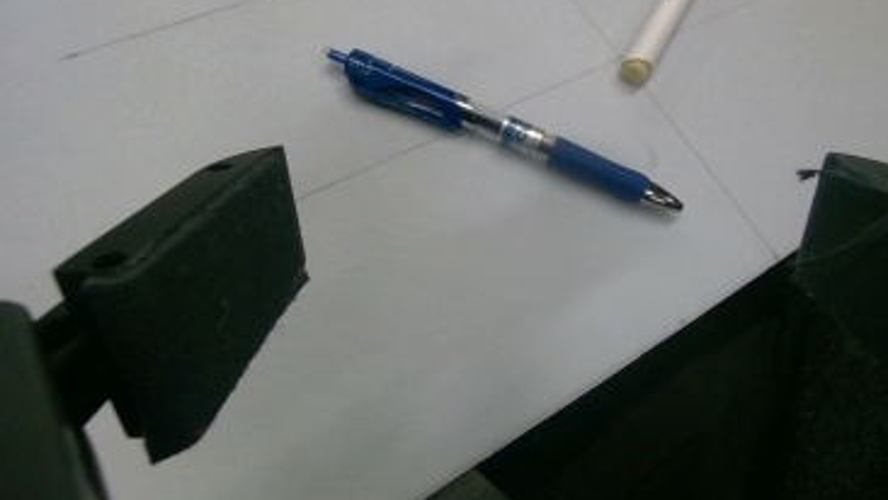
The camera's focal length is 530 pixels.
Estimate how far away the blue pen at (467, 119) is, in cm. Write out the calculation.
Physical size ≈ 15.0 cm
Opposite edges: (330, 60), (680, 210)
Size in the image = √((680 - 330)² + (210 - 60)²) = 381 px
Distance = focal length × physical size / size in the image = 530 × 15.0 / 381 = 20.9 cm
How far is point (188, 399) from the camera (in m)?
0.066
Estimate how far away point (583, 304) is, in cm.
18.5
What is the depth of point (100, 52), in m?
0.197
